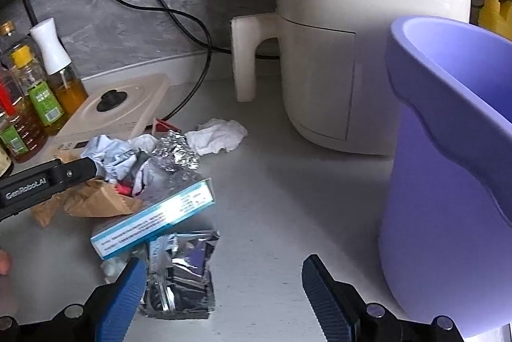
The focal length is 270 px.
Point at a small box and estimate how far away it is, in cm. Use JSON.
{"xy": [116, 234], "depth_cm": 19.1}
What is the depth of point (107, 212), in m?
0.192
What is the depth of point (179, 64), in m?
0.419
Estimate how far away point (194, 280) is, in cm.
16.5
